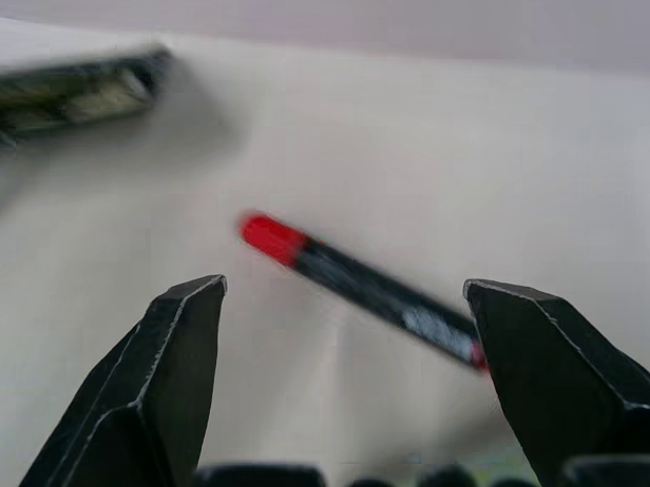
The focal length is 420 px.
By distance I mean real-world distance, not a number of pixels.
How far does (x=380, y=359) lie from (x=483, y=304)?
9.2 cm

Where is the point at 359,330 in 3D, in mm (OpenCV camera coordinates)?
(15, 39, 187)

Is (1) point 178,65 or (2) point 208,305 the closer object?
(2) point 208,305

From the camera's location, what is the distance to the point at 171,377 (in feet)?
0.21

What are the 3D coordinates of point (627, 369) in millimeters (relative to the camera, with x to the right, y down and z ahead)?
(45, 19, 63)

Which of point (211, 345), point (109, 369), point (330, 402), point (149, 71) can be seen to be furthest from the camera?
point (149, 71)

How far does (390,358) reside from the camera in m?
0.18

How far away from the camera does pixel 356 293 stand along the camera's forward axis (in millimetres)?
183

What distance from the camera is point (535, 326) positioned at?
0.07m

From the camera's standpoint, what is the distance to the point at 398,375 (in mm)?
176

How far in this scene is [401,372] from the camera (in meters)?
0.18

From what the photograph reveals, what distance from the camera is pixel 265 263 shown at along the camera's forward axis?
0.21 metres

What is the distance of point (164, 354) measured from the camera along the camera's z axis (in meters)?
0.06

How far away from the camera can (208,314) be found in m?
0.09

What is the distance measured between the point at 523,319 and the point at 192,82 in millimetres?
267

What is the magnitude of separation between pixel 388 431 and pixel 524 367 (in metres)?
0.10

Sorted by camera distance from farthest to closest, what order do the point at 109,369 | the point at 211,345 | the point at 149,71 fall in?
the point at 149,71, the point at 211,345, the point at 109,369

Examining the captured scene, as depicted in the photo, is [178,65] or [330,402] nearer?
[330,402]

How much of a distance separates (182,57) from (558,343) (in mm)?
305

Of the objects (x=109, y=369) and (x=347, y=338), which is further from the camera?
(x=347, y=338)

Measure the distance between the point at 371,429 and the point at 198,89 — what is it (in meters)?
0.23

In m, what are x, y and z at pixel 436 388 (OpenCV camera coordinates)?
(0.046, 0.060, 0.172)
